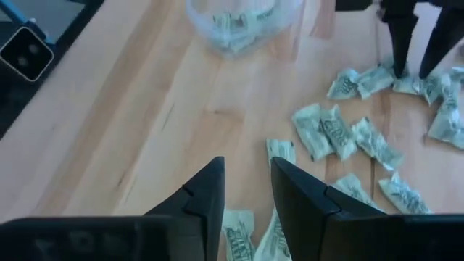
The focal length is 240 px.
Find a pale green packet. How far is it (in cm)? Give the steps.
Pixel: (237, 218)
Edges: (225, 235), (251, 234)
Size in the image = sqrt((251 - 225)^2 + (235 - 234)^2) = 26 px
Actual size ≈ 2.2 cm
Distance from the camera = focal length * actual size / size in the image = 240 * 2.2 / 26 = 20.3 cm
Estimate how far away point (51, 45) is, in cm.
28.6
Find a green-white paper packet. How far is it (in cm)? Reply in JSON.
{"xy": [404, 198], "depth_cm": 21.0}
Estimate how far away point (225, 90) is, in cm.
26.5
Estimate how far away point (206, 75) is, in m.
0.274
